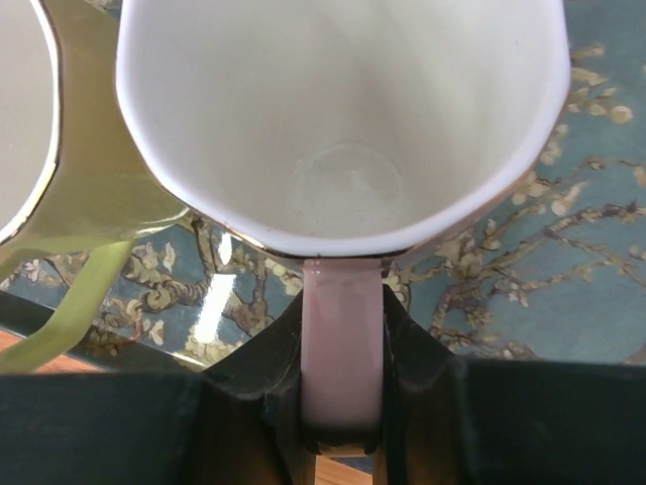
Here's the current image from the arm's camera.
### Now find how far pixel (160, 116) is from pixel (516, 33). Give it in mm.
74 mm

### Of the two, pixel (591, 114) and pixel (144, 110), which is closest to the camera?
pixel (144, 110)

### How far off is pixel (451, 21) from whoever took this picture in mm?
105 mm

